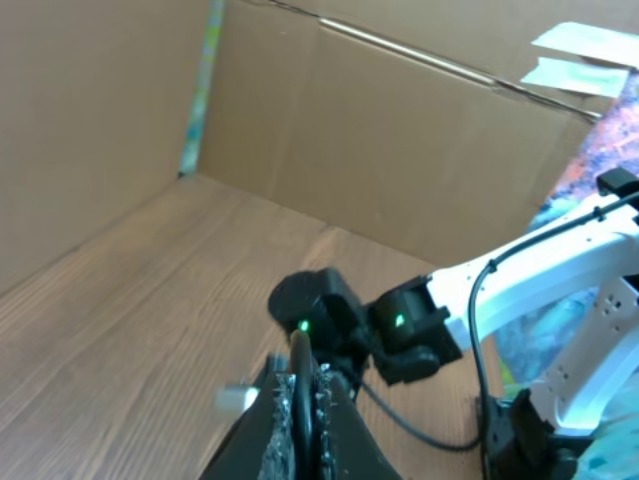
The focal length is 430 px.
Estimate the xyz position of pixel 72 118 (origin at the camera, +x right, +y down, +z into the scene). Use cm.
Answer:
(-36.8, -18.2, 63.4)

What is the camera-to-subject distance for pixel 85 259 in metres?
0.74

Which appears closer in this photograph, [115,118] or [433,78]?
[115,118]

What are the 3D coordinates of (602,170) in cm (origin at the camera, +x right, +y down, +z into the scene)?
(60.2, -14.9, 92.5)

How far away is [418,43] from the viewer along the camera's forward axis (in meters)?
0.87

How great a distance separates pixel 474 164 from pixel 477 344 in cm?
65.2

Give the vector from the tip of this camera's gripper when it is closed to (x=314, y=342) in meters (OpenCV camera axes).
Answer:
(-0.002, 0.058, 0.295)

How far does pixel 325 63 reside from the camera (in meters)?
0.92

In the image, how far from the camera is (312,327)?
0.38 m

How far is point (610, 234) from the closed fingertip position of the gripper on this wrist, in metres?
0.37

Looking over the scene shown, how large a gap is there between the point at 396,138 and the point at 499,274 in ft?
2.06

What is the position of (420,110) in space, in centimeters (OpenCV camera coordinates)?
(21.5, -27.9, 93.2)

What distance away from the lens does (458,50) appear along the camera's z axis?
2.840 feet

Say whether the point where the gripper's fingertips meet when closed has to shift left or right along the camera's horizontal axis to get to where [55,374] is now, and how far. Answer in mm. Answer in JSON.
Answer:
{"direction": "left", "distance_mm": 341}

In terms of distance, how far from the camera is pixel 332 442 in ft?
0.21

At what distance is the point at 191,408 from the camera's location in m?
0.57

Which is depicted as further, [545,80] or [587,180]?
[587,180]

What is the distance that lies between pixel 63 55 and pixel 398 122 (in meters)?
0.64

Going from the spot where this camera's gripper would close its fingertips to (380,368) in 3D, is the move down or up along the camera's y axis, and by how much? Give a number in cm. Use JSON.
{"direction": "down", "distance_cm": 8.5}

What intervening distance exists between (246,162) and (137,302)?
0.49m

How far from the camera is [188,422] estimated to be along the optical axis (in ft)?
1.81

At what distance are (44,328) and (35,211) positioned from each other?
0.17 m

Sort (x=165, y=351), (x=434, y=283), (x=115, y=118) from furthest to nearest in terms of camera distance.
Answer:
(x=115, y=118), (x=165, y=351), (x=434, y=283)

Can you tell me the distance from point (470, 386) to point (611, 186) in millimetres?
477

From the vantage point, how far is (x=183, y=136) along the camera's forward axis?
3.290 ft

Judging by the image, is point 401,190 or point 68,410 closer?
point 68,410

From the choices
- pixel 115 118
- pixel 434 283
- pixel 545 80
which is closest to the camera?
pixel 434 283
